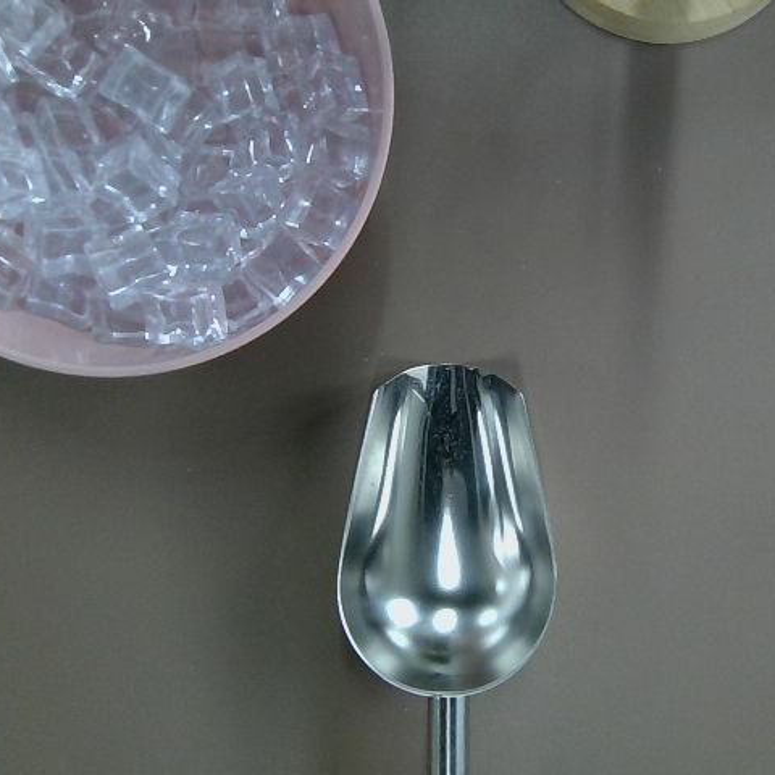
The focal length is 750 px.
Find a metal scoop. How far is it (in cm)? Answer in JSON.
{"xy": [449, 557], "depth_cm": 34.0}
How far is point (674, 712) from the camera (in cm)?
38.7
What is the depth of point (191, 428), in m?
0.36
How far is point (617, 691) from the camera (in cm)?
38.3
